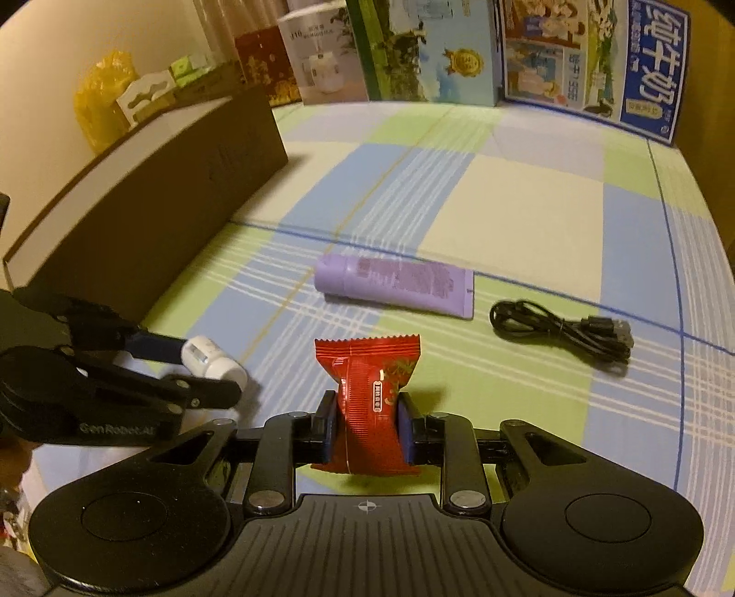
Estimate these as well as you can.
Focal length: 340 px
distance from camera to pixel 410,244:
267mm
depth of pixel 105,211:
210mm
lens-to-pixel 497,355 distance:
198mm
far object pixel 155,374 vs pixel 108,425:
pixel 155,374
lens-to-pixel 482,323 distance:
214mm
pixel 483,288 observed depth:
229mm
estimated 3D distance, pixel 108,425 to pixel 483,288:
230mm
